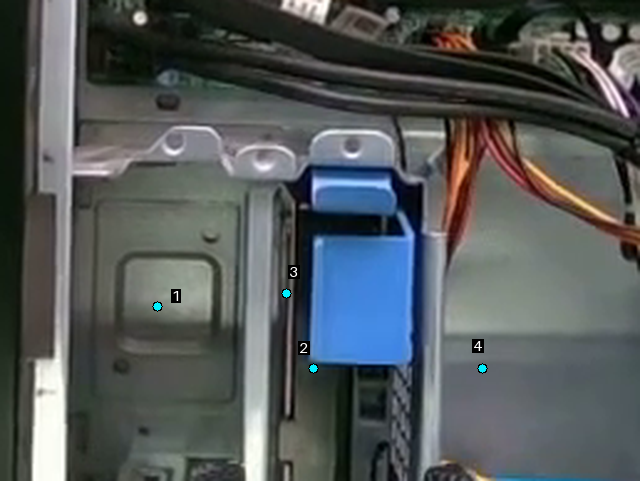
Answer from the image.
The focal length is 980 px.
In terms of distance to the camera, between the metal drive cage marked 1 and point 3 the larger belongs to the metal drive cage marked 1.
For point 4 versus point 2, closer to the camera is point 2.
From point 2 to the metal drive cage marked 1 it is 16 centimetres.
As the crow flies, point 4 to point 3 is 18 centimetres.
